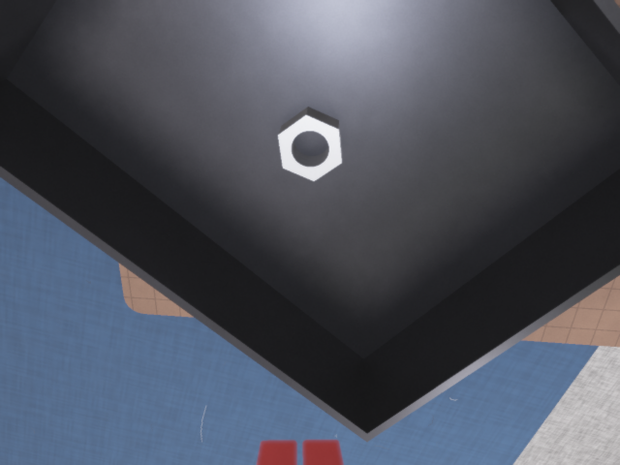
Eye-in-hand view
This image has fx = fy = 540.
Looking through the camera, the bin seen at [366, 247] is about 335 millimeters away.
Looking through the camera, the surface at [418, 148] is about 303 millimeters away.
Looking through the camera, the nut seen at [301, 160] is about 299 millimeters away.
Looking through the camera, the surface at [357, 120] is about 297 millimeters away.
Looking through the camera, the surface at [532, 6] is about 265 millimeters away.
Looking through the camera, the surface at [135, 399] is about 415 millimeters away.
